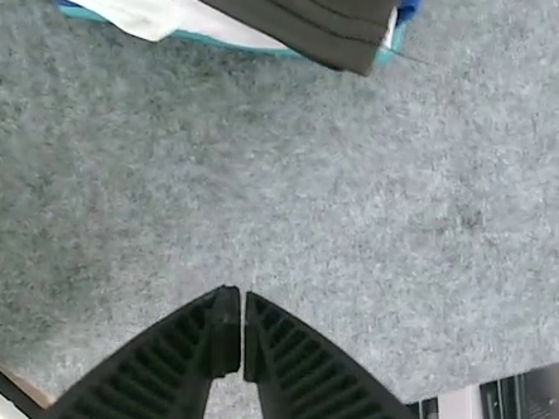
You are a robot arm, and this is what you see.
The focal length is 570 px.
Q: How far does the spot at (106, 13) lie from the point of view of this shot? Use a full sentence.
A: In camera coordinates, the spot at (106, 13) has a depth of 0.210 m.
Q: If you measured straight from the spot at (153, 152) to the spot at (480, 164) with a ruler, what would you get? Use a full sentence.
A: The 3D distance between the spot at (153, 152) and the spot at (480, 164) comes to 0.173 m.
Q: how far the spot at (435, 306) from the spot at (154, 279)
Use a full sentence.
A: Measured in 3D, the distance from the spot at (435, 306) to the spot at (154, 279) is 0.156 m.
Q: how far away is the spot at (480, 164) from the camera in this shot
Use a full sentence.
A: The distance from the camera to the spot at (480, 164) is 0.308 m.
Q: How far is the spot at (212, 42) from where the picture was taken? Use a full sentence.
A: Judging by eye, the spot at (212, 42) is 0.249 m from the camera.
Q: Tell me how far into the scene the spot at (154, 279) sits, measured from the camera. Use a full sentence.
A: From where the picture was taken, the spot at (154, 279) is about 0.269 m away.
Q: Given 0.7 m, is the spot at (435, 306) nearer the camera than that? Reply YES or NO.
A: YES
